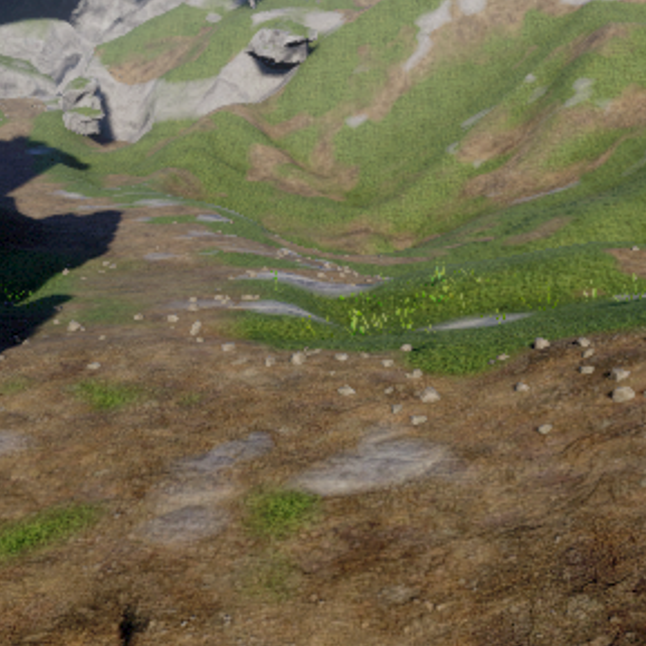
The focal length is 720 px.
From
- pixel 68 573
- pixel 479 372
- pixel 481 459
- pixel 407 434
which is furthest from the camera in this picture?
pixel 479 372

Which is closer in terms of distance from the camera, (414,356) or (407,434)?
(407,434)

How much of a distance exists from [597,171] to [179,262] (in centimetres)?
3494

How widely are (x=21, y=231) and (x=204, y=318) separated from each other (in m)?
21.7

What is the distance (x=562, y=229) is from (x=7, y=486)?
3681cm

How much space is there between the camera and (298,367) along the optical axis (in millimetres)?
13573

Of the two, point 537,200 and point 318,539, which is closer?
point 318,539

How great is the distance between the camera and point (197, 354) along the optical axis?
47.9 ft

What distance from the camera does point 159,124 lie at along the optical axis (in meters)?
76.4

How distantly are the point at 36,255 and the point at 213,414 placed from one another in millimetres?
23108

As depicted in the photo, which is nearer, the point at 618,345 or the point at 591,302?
the point at 618,345

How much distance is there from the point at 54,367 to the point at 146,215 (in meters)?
28.5

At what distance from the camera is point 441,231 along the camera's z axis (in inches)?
2188

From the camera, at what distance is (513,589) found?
22.0ft

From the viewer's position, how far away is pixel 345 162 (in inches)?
2695

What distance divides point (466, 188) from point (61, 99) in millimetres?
45532

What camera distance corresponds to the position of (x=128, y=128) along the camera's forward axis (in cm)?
8208

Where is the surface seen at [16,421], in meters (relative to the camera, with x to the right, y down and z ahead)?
(-5.12, 1.73, 12.08)

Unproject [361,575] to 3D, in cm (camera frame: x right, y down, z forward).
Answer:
(42, 282, 754)

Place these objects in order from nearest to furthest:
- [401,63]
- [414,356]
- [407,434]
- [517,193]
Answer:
[407,434] → [414,356] → [517,193] → [401,63]

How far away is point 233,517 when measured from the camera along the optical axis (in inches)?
352

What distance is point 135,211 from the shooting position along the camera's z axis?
4330 centimetres

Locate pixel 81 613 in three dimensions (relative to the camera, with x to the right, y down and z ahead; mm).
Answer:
(-2634, 3178, 7417)
